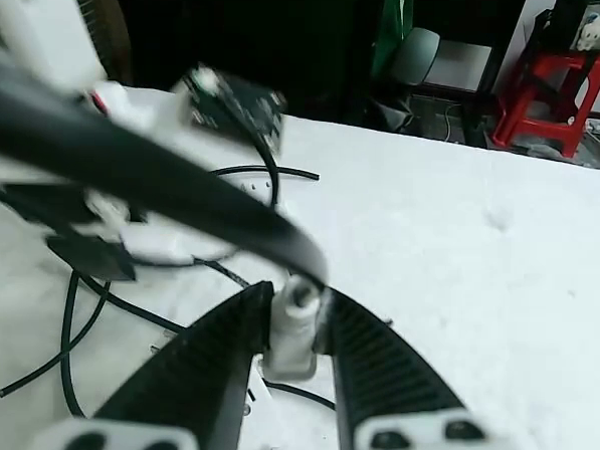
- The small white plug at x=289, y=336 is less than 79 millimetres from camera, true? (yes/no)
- No
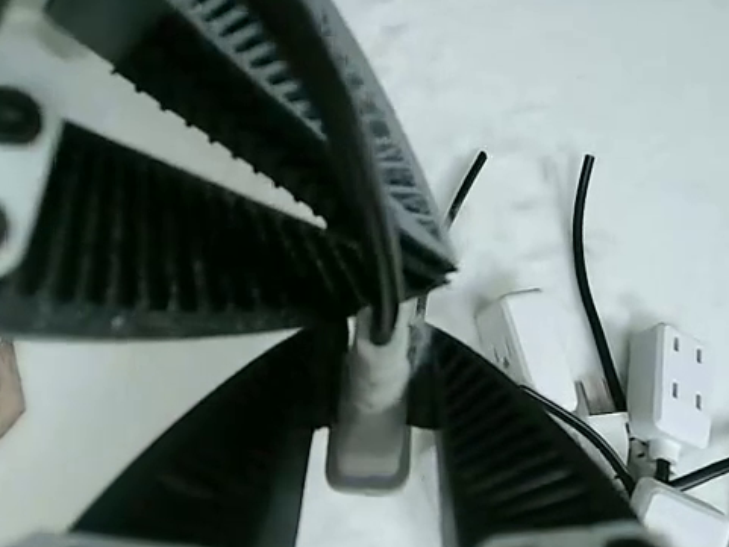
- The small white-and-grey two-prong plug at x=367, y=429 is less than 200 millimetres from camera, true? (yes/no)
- Yes
